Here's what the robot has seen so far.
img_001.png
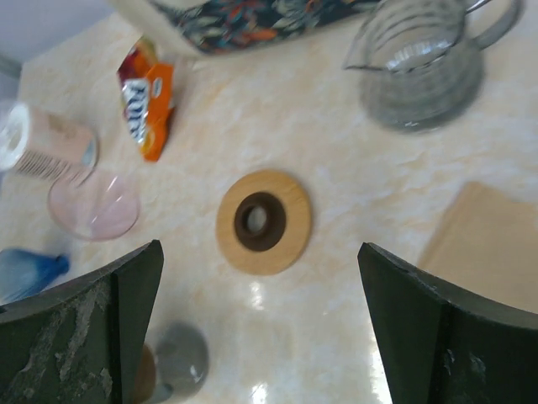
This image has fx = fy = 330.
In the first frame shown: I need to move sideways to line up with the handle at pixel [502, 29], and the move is 20.0cm to the right.
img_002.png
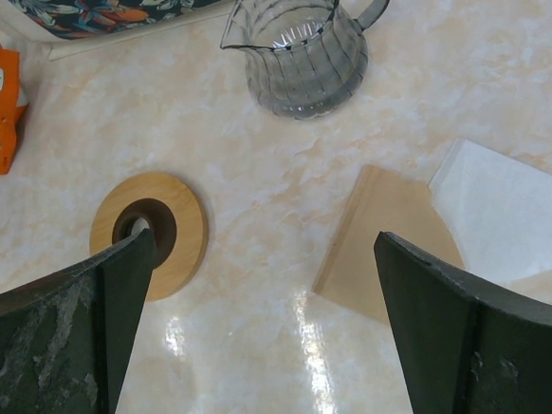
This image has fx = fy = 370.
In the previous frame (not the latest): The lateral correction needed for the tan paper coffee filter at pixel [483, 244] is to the right.
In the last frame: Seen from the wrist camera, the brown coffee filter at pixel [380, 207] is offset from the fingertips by 9.0cm to the right.
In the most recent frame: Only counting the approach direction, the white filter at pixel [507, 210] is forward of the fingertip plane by 8.1cm.
